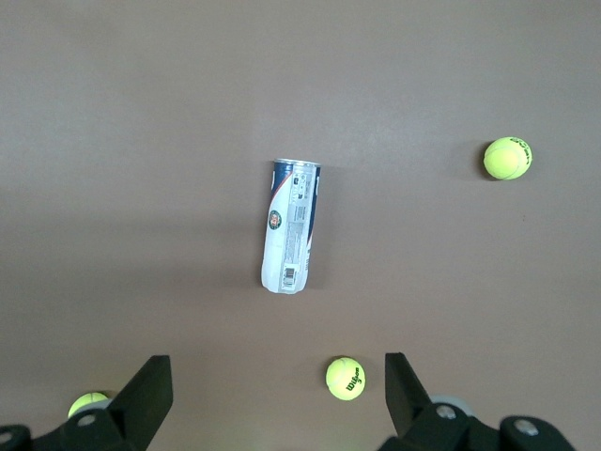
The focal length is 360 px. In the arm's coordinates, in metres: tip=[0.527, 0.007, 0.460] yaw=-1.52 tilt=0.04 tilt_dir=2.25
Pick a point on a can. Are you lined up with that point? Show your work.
Can: pixel (295, 180)
Going straight down, the gripper lands at: (300, 230)
Offset right in the image ≈ -0.006 m
Offset up in the image ≈ 0.075 m
Image right, in the arm's axes = (cos(yaw), sin(yaw)) = (cos(-1.52), sin(-1.52)) = (0.051, -0.999)
Image up, in the arm's axes = (-sin(yaw), cos(yaw)) = (0.999, 0.051)
Move = offset right * image right + offset up * image up = -0.006 * (0.051, -0.999) + 0.075 * (0.999, 0.051) = (0.075, 0.010) m
New position = tip + move = (0.527, 0.007) + (0.075, 0.010) = (0.602, 0.017) m
Distance to move = sqrt(0.075^2 + 0.010^2) = 0.076 m
Lined up (within 0.02 m)? 0.076 >= 0.02, so no
